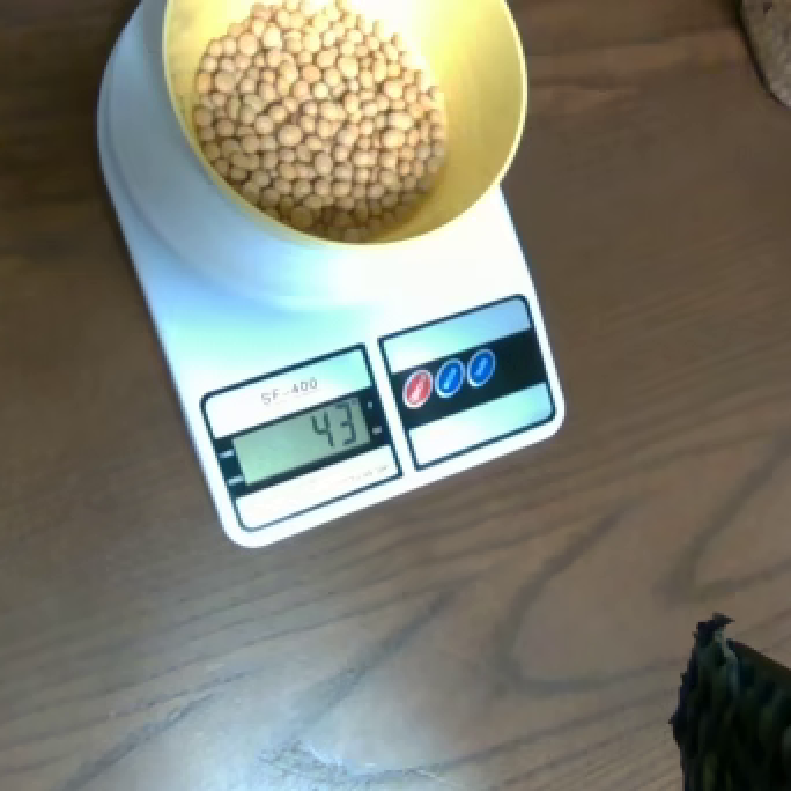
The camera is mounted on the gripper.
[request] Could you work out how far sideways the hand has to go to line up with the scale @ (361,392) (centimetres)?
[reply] 1.1 cm right
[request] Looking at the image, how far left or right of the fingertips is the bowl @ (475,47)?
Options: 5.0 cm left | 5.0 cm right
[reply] 5.0 cm right
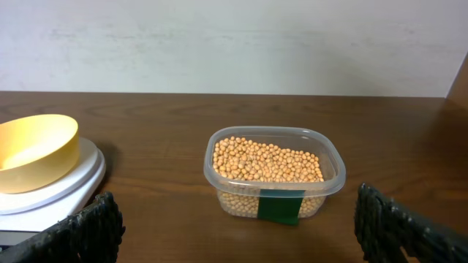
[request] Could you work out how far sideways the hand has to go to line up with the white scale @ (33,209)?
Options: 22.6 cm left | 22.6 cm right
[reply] 22.6 cm left
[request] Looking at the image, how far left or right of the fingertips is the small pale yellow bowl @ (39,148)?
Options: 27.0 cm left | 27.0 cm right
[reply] 27.0 cm left
